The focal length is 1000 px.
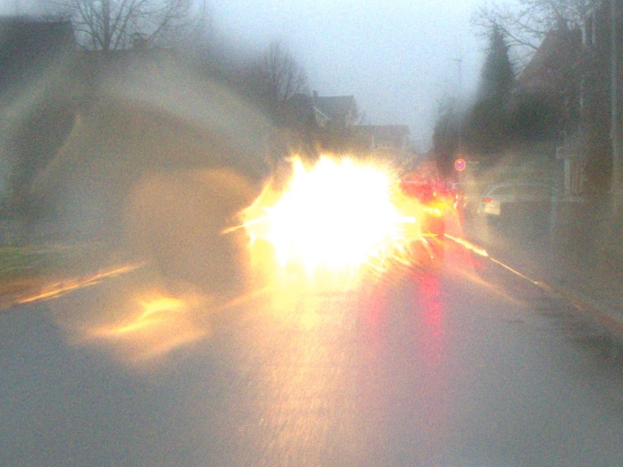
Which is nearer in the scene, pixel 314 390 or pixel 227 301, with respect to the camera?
pixel 314 390

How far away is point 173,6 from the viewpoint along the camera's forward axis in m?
30.9

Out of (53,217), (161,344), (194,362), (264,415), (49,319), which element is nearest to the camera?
(264,415)

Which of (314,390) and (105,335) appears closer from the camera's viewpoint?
(314,390)

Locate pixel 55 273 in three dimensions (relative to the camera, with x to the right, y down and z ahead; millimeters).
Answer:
(-4111, 609, 16718)

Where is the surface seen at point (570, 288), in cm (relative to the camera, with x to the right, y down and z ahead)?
(367, 76, 1398)

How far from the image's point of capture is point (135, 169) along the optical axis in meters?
69.6

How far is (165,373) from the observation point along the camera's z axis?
27.5ft

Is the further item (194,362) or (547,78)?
(547,78)

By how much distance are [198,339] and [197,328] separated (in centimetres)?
59

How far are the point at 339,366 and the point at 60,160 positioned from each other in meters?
36.6

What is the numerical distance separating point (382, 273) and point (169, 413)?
13360 millimetres

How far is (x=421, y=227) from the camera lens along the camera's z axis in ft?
65.4

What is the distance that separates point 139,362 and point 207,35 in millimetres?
24087

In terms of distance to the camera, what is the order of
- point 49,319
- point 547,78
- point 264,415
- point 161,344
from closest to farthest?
point 264,415 < point 161,344 < point 49,319 < point 547,78

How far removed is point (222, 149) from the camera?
214 feet

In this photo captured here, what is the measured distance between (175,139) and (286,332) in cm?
6450

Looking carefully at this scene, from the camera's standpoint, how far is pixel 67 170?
43734mm

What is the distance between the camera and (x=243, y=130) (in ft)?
214

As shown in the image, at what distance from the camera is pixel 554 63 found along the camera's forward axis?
910 inches

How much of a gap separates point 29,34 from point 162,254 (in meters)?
10.5

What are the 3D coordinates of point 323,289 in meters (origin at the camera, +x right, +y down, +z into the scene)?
(0.18, 0.79, 14.95)

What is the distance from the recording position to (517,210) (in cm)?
3388
